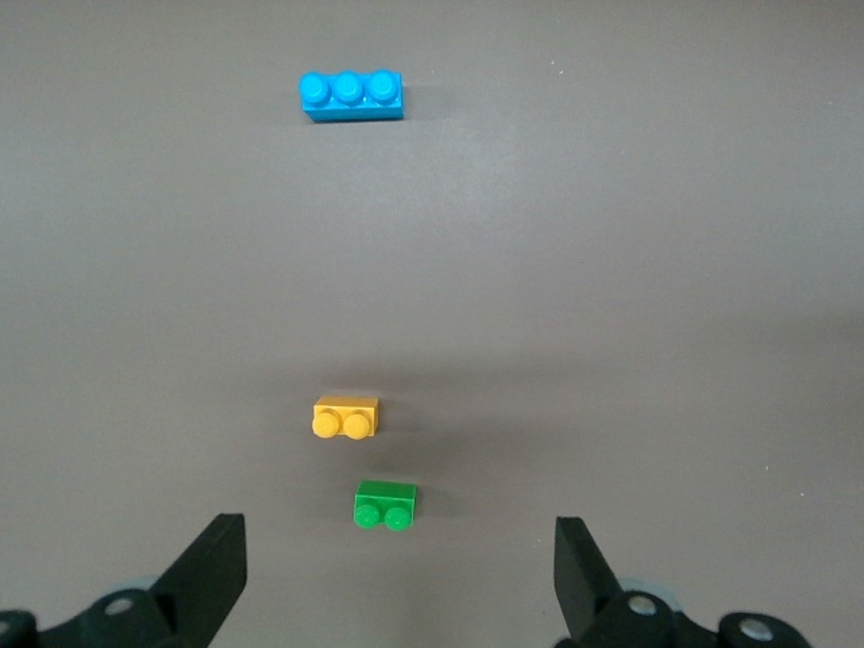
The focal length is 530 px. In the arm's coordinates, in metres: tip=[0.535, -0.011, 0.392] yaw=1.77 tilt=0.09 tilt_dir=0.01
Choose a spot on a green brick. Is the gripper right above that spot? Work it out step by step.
Green brick: pixel (385, 502)
Going straight down, the gripper lands at: (432, 323)
Gap right in the image ~ -0.053 m
Gap up in the image ~ -0.180 m
Image right, in the arm's axes = (cos(yaw), sin(yaw)) = (cos(1.77), sin(1.77)) = (-0.198, 0.980)
Image up, in the arm's axes = (-sin(yaw), cos(yaw)) = (-0.980, -0.198)
Move = gap right * image right + gap up * image up = -0.053 * (-0.198, 0.980) + (-0.180) * (-0.980, -0.198) = (0.187, -0.016) m
Target = tip + move = (0.535, -0.011) + (0.187, -0.016) = (0.722, -0.027) m
Length of the move = sqrt(0.187**2 + (-0.016)**2) = 0.188 m
Lined up (within 0.02 m)? 0.188 >= 0.02, so no
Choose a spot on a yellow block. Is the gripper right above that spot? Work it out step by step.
Yellow block: pixel (338, 415)
Going straight down, the gripper lands at: (432, 323)
Gap right in the image ~ -0.097 m
Gap up in the image ~ -0.086 m
Image right, in the arm's axes = (cos(yaw), sin(yaw)) = (cos(1.77), sin(1.77)) = (-0.198, 0.980)
Image up, in the arm's axes = (-sin(yaw), cos(yaw)) = (-0.980, -0.198)
Move = gap right * image right + gap up * image up = -0.097 * (-0.198, 0.980) + (-0.086) * (-0.980, -0.198) = (0.103, -0.078) m
Target = tip + move = (0.535, -0.011) + (0.103, -0.078) = (0.638, -0.089) m
Length of the move = sqrt(0.103**2 + (-0.078)**2) = 0.129 m
Lined up (within 0.02 m)? 0.129 >= 0.02, so no
